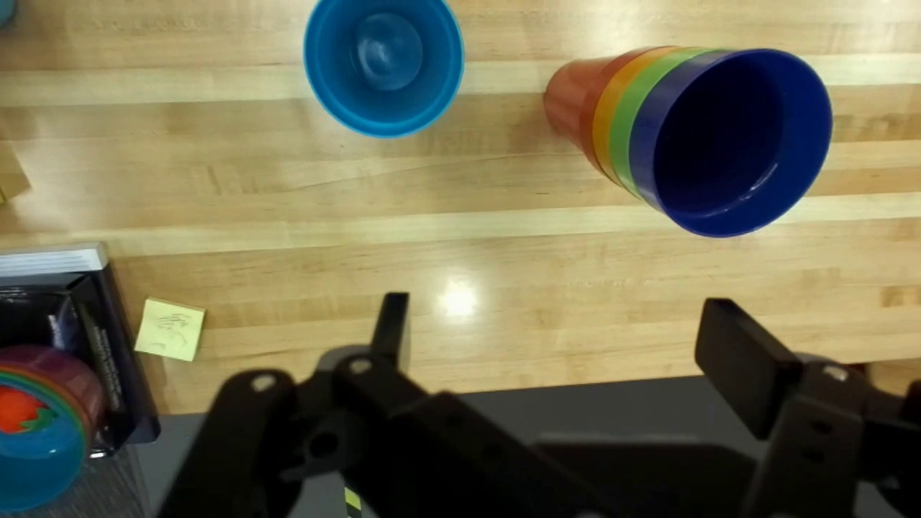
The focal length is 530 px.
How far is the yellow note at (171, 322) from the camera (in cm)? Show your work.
Actual span ≈ 5.1 cm
Endpoints: (164, 355), (175, 304)
Span in pixels = √((175 − 164)² + (355 − 304)²) = 52 px
Distance from the camera = focal length × actual span ÷ span in pixels = 530 × 5.1 ÷ 52 = 52.0 cm
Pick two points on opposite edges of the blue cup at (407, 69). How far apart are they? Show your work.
Actual span ≈ 8.8 cm
Endpoints: (306, 69), (463, 69)
Span in pixels = 463 − 306 = 157 px
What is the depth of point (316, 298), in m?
0.506
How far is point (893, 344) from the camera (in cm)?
61.0
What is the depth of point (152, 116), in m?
0.428
